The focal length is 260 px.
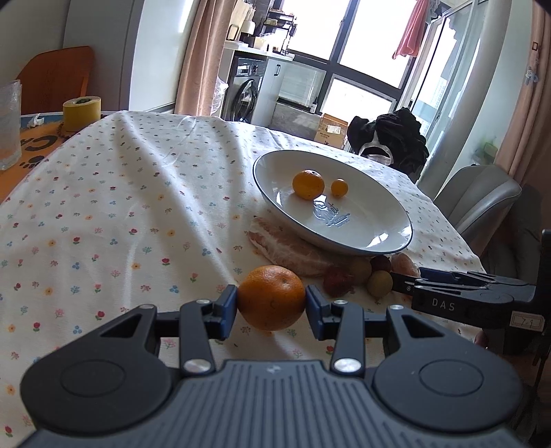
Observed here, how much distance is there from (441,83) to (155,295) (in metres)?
2.407

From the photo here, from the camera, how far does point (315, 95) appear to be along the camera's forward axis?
2596mm

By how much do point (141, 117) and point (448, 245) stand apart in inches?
24.67

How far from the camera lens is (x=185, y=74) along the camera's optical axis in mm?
985

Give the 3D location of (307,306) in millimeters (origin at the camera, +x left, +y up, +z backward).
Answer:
(-18, -40, -129)

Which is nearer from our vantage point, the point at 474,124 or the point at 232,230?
the point at 232,230

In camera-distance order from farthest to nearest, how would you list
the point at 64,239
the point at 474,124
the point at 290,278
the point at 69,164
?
1. the point at 474,124
2. the point at 69,164
3. the point at 64,239
4. the point at 290,278

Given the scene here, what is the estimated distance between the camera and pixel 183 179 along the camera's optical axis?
11.68 inches

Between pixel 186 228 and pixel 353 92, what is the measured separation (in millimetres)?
2883

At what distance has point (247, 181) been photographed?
1.038ft

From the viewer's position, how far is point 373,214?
0.332m

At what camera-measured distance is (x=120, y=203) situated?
0.760 feet

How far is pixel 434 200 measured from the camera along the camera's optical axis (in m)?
1.184

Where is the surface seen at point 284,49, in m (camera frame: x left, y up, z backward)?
(-0.127, 1.905, -2.221)

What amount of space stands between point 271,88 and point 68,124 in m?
2.287

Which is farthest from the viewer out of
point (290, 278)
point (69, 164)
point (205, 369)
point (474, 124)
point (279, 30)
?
point (279, 30)

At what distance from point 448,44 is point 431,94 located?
54.0 centimetres

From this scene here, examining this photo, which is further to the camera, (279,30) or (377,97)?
(377,97)

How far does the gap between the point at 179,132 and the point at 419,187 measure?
4.347ft

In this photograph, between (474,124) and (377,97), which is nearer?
(474,124)

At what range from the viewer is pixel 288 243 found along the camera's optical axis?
0.227 metres

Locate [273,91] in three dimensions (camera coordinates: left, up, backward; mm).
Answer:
(-14, 1430, -2374)

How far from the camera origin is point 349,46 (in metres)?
2.125
